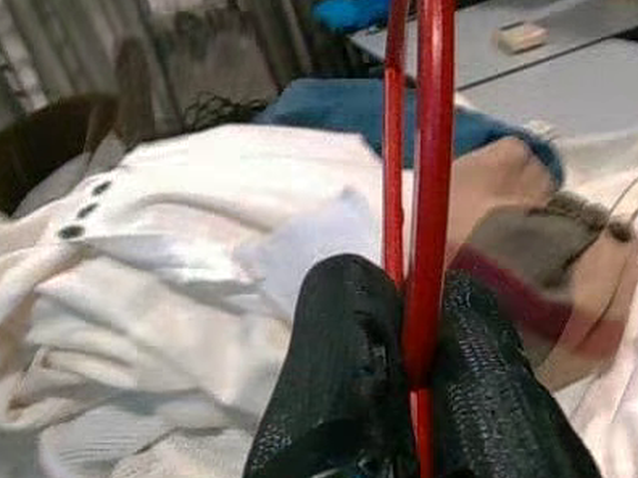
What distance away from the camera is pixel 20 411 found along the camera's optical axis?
0.30 metres

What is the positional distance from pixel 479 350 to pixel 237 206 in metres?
0.21

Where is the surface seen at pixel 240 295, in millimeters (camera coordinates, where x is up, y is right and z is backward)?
(-22, -29, -245)

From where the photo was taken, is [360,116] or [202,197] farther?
[360,116]

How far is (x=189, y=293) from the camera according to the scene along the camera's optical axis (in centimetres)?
25.8

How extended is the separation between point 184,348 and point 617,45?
672 millimetres

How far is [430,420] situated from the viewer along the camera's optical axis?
0.224ft

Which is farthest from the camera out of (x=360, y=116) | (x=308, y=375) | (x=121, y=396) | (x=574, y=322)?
(x=360, y=116)

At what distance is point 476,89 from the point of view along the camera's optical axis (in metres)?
0.76

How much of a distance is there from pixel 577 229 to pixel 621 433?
0.08 meters

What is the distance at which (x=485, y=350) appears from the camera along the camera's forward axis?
0.07 metres

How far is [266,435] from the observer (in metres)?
0.06

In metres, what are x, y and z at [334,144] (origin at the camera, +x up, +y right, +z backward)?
(0.050, 0.008, -0.347)

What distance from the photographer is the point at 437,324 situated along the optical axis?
7.2 centimetres

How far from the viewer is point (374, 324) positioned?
7.0cm

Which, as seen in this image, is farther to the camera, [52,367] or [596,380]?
[52,367]

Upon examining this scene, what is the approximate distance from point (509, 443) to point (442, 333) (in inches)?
0.68

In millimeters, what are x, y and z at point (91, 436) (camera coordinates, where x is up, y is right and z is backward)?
(-89, -102, -291)

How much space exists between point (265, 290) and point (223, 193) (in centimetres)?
6.2

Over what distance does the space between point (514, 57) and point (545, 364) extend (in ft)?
2.16

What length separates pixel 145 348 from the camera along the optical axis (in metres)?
0.26

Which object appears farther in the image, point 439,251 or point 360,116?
point 360,116

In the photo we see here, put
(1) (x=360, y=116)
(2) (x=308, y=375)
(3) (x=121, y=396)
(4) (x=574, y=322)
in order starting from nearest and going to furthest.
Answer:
(2) (x=308, y=375) < (4) (x=574, y=322) < (3) (x=121, y=396) < (1) (x=360, y=116)
